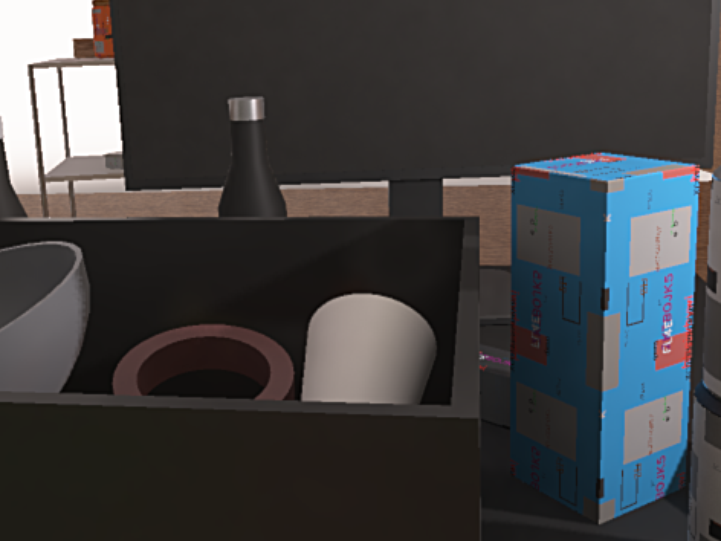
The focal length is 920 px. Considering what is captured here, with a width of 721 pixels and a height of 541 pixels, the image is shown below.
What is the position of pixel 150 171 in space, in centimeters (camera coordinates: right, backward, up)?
(-21.4, -92.7, 10.0)

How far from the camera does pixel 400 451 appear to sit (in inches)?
11.87

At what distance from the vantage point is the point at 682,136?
93.6 centimetres

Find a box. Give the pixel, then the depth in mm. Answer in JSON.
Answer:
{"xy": [602, 329], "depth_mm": 523}

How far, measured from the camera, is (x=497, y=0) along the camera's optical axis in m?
0.894

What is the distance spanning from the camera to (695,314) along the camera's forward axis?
91.7cm

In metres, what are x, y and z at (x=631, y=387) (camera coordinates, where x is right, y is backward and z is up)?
(0.156, -0.545, -0.067)

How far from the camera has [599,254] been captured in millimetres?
514

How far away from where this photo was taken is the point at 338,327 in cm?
46.9

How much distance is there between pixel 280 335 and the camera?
610mm

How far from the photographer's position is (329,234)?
58.8 cm
